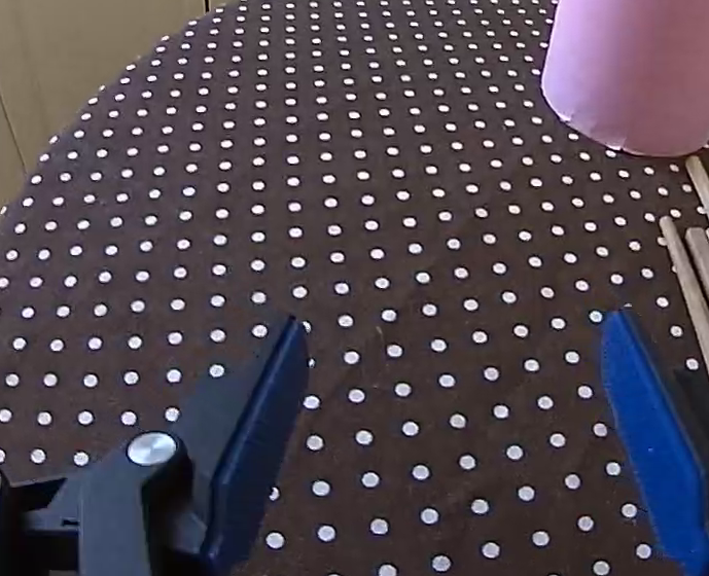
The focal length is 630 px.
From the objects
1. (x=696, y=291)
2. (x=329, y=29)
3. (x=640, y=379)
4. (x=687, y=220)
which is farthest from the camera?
(x=329, y=29)

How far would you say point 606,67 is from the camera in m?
0.207

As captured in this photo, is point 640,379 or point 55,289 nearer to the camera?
point 640,379

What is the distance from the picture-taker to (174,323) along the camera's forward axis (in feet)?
0.586

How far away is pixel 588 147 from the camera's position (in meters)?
0.227

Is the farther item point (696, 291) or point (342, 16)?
point (342, 16)

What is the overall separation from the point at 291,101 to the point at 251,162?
38 millimetres

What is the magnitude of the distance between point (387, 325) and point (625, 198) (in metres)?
0.101

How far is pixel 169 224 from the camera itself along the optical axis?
0.201 metres

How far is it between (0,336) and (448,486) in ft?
0.439

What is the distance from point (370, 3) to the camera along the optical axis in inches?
11.59

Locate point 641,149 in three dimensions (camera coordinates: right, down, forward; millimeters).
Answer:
(111, -51, 223)

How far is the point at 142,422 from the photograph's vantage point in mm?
160

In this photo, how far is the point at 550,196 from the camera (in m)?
0.211

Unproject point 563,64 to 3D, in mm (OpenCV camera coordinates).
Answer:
(81, -86, 227)

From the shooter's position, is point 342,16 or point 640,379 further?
point 342,16

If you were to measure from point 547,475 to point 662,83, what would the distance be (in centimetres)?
14.5

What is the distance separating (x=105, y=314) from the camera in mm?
180

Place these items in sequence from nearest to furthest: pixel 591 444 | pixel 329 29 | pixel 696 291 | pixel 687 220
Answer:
pixel 591 444 < pixel 696 291 < pixel 687 220 < pixel 329 29

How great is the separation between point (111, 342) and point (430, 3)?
0.231 metres

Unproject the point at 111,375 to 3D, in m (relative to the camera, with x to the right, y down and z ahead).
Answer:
(-0.068, 0.027, 0.168)

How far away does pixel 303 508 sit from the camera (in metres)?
0.148

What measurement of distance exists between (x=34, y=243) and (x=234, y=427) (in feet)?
0.460
